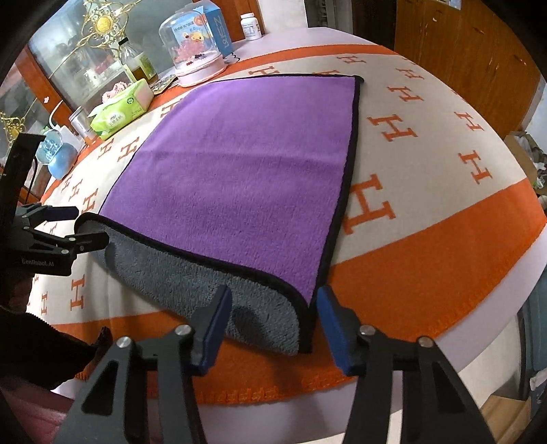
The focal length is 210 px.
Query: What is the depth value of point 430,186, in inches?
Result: 5.9 in
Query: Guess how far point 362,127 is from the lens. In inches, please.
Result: 7.5 in
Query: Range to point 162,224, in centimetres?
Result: 17.6 cm
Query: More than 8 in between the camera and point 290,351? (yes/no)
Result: No
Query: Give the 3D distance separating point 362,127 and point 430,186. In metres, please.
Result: 0.095 m
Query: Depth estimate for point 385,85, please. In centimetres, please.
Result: 22.3 cm
